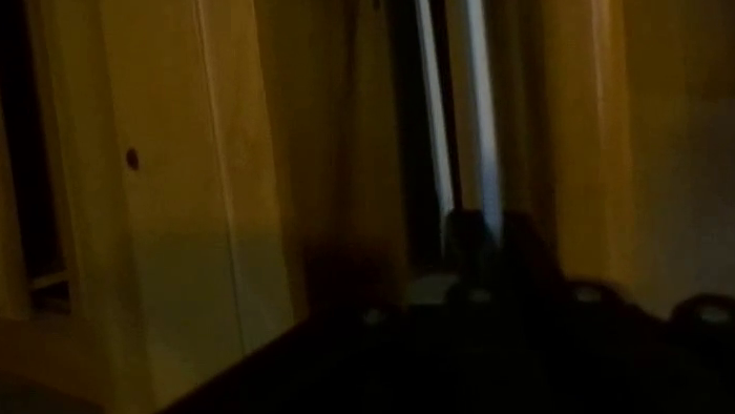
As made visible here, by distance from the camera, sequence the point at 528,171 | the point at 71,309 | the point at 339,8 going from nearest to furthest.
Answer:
the point at 528,171 → the point at 339,8 → the point at 71,309

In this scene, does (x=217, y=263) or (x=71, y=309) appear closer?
(x=217, y=263)

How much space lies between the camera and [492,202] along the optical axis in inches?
6.57

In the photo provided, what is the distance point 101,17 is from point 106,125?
0.05 meters

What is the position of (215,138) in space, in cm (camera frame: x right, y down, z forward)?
(-6.3, -2.9, 31.8)

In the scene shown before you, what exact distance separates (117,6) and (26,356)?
54.9cm

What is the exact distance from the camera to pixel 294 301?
0.32m

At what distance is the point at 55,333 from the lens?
0.73 metres

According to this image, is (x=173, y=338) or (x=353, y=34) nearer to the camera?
(x=173, y=338)

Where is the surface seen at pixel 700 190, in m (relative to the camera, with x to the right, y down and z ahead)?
(0.169, -0.009, 0.394)

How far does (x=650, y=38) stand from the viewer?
1.105 feet

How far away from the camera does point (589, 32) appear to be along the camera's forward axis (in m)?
0.31

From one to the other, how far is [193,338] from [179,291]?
23mm

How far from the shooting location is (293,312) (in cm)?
32.2

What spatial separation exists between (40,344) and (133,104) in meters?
0.49

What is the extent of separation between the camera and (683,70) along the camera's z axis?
372 mm

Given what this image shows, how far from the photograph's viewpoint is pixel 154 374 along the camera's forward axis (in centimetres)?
38.3

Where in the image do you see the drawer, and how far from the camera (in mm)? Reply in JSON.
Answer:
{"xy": [161, 92], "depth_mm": 330}
